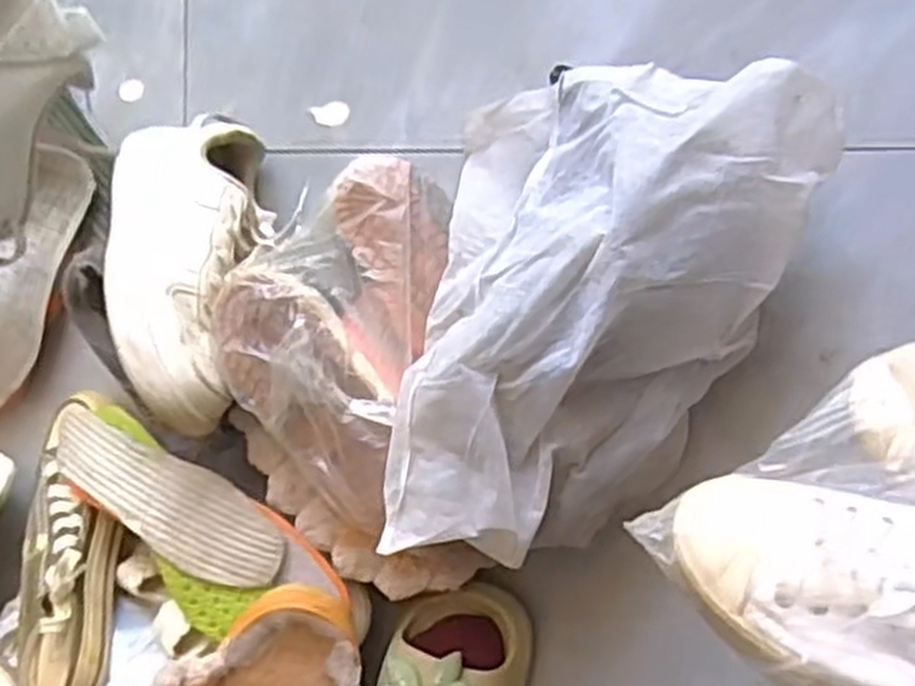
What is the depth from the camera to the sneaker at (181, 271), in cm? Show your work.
Edges: (206, 115), (175, 430)
True size parallel to the image plane ~ 23.1 cm
Apparent size = sqrt((206 - 175)**2 + (430 - 115)**2) = 317 px
Focal length ~ 930 px
Distance = focal length * true size / apparent size = 930 * 23.1 / 317 = 67.8 cm
